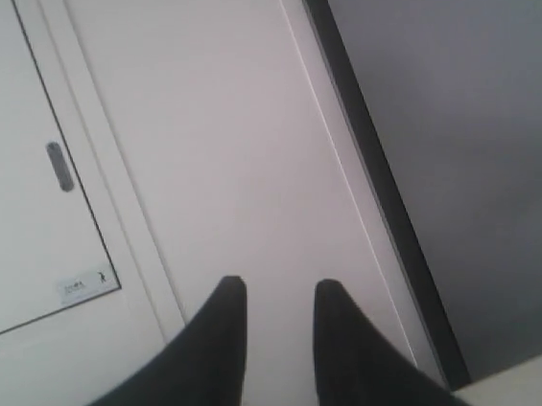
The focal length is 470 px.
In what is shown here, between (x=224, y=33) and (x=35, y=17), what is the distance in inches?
16.12

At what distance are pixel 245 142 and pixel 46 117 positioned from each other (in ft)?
1.398

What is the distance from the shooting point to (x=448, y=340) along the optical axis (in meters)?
1.071

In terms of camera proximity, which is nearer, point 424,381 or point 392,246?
point 424,381

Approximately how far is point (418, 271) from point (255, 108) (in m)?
0.526

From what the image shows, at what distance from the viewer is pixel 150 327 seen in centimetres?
101.8

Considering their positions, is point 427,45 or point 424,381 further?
point 427,45

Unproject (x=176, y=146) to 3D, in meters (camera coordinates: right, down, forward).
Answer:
(-0.211, -0.127, 1.055)

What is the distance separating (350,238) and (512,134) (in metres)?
0.394

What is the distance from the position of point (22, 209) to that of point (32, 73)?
0.294 m

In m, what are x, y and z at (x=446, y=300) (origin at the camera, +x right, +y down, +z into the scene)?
(0.395, 0.219, 1.070)

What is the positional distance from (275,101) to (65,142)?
18.34 inches

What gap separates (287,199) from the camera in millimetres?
1062

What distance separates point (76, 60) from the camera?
1047 mm

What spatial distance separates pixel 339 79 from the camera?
3.623 ft

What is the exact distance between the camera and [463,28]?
36.31 inches

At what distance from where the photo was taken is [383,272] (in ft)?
3.535

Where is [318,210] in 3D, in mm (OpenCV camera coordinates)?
(108, 16, 1066)

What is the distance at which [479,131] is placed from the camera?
3.189 ft

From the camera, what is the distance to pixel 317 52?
1.111 metres

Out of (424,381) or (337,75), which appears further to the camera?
(337,75)
